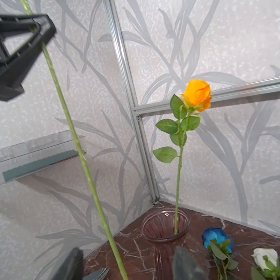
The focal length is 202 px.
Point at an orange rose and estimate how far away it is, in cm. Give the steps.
Location: (198, 94)
Endpoints: (186, 89), (211, 100)
Apparent span = √((211 − 186)² + (100 − 89)²) = 27 px
True span ≈ 5.9 cm
Distance from the camera = focal length × true span / apparent span = 202 × 5.9 / 27 = 44.1 cm
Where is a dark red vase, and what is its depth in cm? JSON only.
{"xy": [165, 223], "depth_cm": 42.1}
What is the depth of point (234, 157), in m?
0.626
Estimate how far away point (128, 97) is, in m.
0.887
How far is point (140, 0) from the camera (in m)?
0.719
